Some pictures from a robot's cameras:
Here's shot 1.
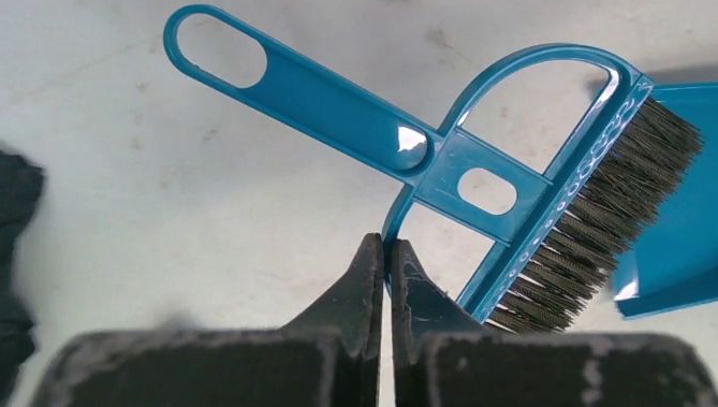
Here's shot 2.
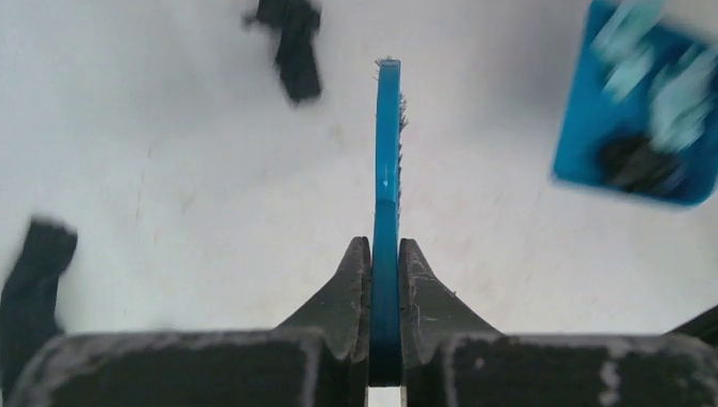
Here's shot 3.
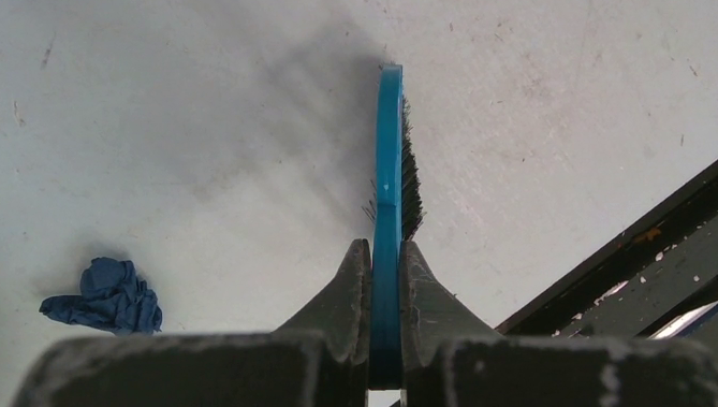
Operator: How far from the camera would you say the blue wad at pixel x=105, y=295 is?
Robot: roughly 237 millimetres
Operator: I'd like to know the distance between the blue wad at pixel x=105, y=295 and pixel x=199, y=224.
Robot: roughly 55 millimetres
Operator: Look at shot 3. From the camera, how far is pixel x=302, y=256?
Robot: roughly 255 millimetres
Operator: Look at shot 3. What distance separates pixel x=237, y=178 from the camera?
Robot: roughly 242 millimetres
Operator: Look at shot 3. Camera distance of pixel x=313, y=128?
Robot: roughly 238 millimetres
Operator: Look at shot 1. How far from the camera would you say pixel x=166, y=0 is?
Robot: roughly 221 millimetres
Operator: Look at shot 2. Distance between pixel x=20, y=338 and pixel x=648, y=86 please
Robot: roughly 458 millimetres
